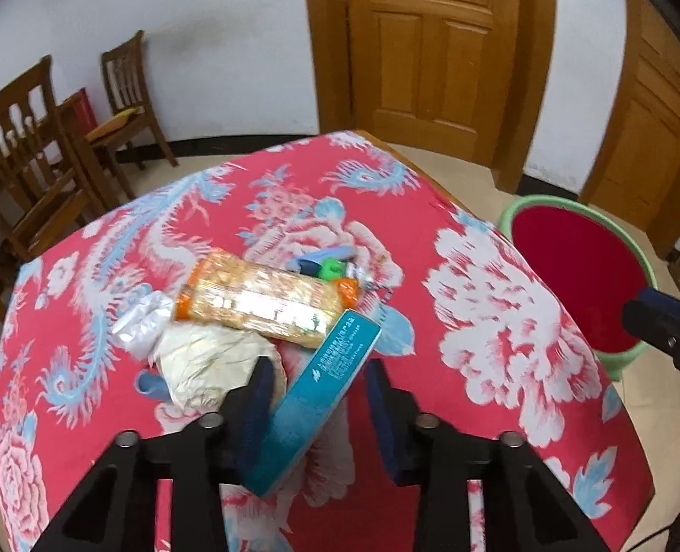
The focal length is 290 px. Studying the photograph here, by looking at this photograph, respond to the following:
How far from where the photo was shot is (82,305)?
7.67 inches

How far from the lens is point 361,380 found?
159 millimetres

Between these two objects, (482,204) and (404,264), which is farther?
(482,204)

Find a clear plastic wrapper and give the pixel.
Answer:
(141, 319)

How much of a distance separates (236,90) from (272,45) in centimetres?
31.3

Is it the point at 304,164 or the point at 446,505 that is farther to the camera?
the point at 304,164

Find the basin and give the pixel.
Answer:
(579, 260)

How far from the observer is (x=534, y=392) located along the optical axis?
146mm

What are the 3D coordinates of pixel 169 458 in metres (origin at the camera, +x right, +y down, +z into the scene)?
(-0.046, 0.050, 0.058)

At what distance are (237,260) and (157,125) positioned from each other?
1.674m

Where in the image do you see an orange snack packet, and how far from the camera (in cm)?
[263,297], 15.6 cm

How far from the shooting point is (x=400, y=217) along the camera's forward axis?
0.248m

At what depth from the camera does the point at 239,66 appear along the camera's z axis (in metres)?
1.054

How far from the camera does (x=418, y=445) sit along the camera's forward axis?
0.228ft

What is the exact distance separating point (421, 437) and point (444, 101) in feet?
4.980

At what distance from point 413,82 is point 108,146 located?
1498 mm

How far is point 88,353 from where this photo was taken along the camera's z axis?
0.165m

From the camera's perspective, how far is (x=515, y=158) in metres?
1.059

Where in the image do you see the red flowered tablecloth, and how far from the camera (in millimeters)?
(494, 297), 192 millimeters

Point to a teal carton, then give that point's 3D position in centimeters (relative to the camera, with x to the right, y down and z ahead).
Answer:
(324, 387), at (-0.6, 4.3, 10.7)

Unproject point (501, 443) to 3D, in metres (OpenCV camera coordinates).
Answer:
(0.047, 0.046, 0.063)

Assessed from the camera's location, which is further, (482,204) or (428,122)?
(428,122)

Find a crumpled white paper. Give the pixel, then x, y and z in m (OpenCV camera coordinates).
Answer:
[207,359], at (-0.064, 0.040, 0.125)
